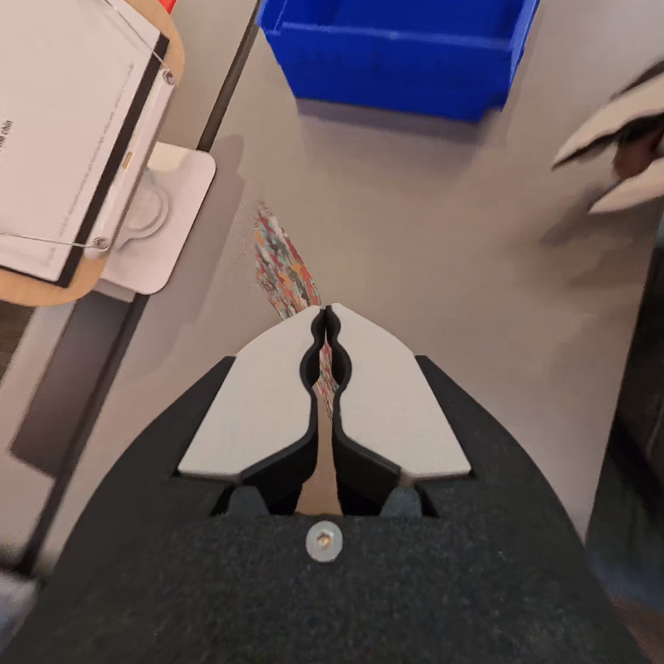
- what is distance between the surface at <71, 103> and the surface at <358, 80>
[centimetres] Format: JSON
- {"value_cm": 31.0}
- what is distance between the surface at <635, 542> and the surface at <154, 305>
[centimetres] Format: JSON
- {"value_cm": 69.0}
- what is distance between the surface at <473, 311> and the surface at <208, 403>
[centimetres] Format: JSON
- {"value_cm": 34.0}
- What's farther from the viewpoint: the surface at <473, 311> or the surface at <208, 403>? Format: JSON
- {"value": "surface at <473, 311>"}
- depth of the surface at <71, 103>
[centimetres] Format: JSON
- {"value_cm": 27.6}
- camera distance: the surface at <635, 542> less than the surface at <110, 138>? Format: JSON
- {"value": false}
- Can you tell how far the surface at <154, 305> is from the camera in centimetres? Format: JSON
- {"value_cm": 42.8}
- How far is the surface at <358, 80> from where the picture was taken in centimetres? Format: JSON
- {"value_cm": 37.9}
